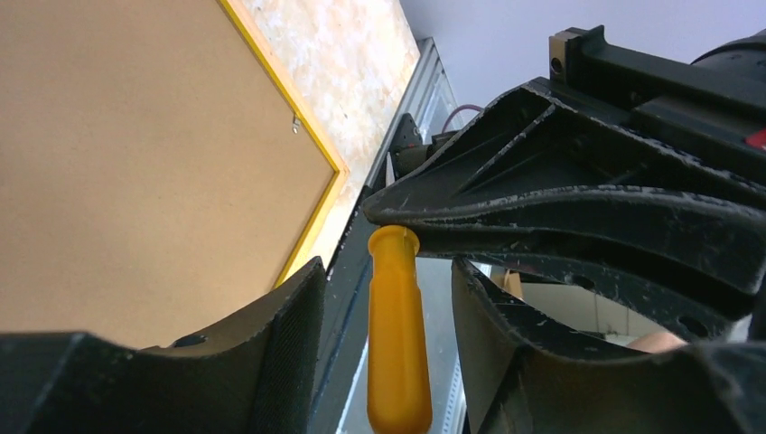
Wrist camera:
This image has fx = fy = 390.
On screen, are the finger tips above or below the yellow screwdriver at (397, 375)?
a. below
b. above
b
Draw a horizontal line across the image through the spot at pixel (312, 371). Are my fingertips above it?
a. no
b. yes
b
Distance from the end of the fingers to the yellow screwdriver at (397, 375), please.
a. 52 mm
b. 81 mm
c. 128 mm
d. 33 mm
a
